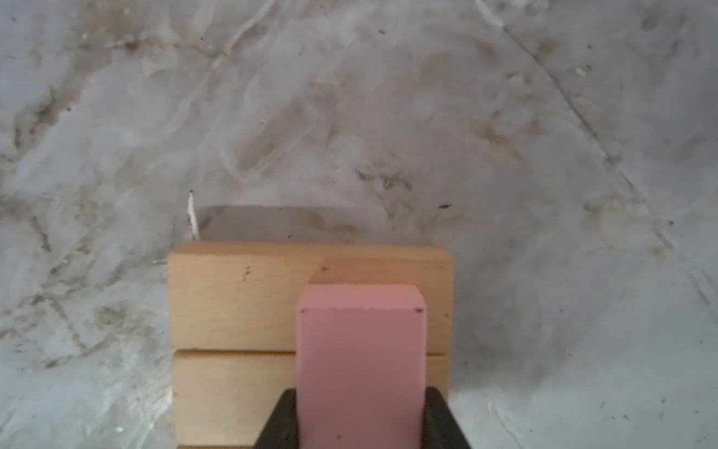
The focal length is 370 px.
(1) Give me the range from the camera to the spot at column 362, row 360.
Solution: 0.08 metres.
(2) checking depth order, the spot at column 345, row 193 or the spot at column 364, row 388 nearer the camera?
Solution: The spot at column 364, row 388.
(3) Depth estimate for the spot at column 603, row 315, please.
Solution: 0.11 metres.
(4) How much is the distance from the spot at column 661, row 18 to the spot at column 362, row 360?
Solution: 0.12 metres.
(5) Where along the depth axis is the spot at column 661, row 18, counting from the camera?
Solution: 0.10 metres.
